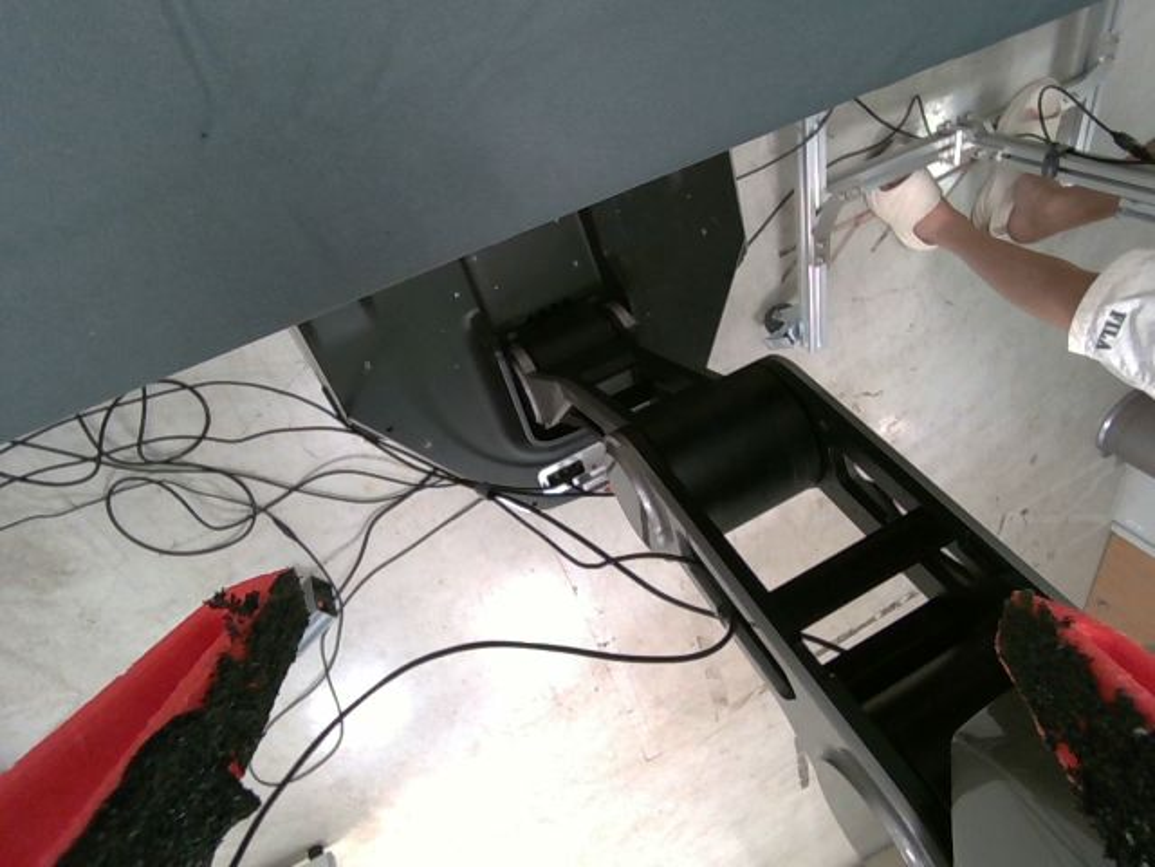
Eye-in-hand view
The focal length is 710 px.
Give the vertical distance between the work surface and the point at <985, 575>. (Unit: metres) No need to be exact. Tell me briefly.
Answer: Its height is 0.07 meters.
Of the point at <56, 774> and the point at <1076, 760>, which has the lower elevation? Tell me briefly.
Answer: It's the point at <56, 774>.
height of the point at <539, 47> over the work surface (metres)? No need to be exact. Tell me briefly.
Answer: Its height is 0.00 meters.
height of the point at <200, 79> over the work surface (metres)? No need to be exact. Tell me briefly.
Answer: It's 0.00 meters up.
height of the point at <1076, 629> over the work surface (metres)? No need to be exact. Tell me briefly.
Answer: Its height is 0.23 meters.
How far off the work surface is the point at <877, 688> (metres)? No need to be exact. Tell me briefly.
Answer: Its height is 0.08 meters.
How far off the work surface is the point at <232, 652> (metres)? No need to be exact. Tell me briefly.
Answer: It's 0.20 meters up.
